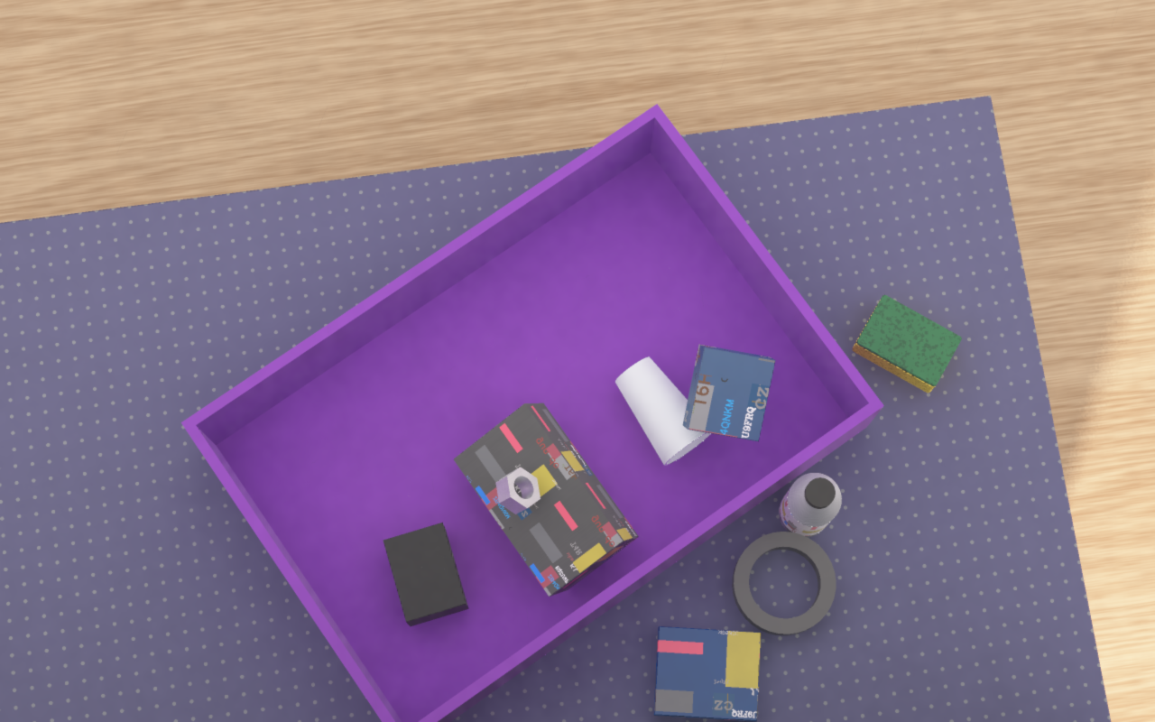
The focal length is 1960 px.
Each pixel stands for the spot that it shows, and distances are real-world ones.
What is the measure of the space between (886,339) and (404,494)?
0.545 meters

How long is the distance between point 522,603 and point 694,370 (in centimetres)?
30.8

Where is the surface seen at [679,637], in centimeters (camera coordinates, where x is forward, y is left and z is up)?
(205.6, -10.7, -29.1)

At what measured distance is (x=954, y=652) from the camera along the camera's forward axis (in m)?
2.075

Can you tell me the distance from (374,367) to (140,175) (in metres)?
1.026

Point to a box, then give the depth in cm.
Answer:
(706, 673), 204.8 cm

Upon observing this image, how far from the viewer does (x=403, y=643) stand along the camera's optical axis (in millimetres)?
2072

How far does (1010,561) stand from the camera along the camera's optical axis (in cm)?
209.7

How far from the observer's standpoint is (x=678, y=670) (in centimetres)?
204.9

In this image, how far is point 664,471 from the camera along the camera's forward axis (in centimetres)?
211.3

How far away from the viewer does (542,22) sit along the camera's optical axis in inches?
120.79

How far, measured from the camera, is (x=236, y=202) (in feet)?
7.155

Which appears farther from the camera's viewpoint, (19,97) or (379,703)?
(19,97)

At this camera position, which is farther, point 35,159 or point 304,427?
point 35,159

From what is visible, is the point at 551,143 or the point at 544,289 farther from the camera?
the point at 551,143

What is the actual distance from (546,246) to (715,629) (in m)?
0.458

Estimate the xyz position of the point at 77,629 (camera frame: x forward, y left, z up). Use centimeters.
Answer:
(207.7, 53.1, -28.5)

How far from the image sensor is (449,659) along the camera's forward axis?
206.9 centimetres
